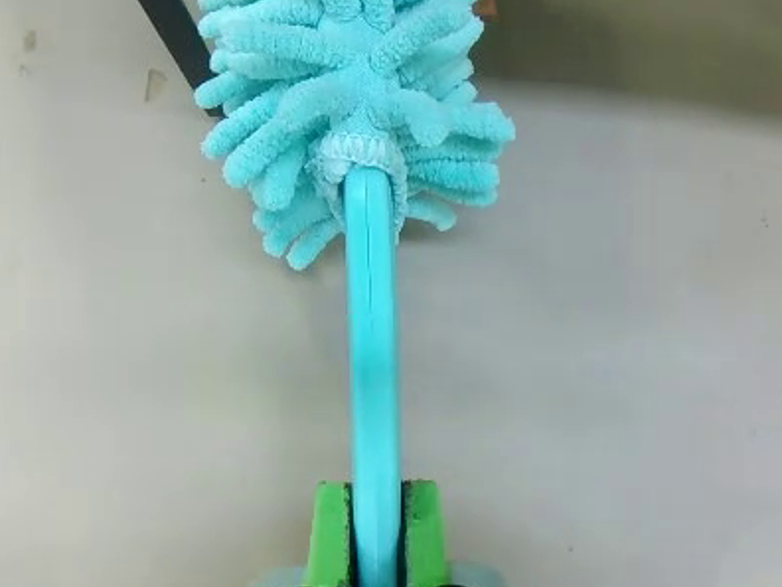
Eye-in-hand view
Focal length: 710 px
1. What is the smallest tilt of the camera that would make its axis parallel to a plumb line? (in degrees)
8°
